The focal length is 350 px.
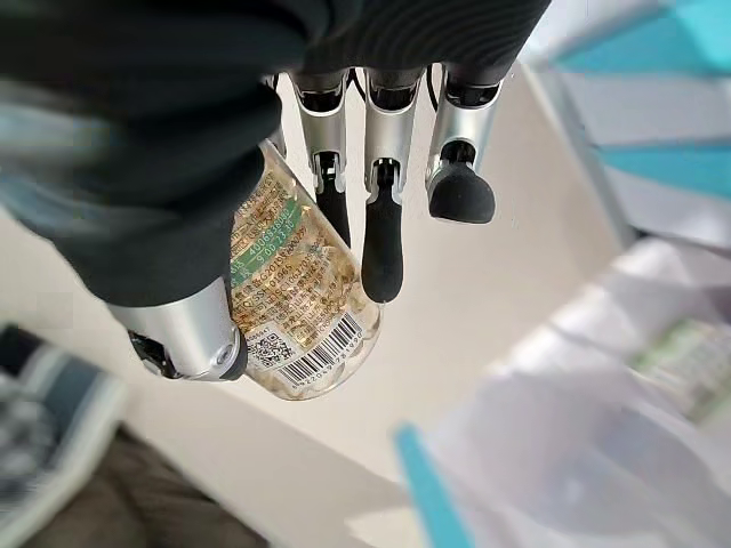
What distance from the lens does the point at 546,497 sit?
0.278 meters

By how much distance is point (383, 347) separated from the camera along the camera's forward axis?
1.944 ft

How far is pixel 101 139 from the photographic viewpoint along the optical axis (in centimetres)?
3.9

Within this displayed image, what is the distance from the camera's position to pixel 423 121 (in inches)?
19.55

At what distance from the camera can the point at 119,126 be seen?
0.039 m

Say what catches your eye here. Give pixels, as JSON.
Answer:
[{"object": "green-and-white label", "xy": [287, 287]}]

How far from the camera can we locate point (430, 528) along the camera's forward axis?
208 millimetres

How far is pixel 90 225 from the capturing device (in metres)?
0.045

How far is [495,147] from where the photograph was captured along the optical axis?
52.0 cm
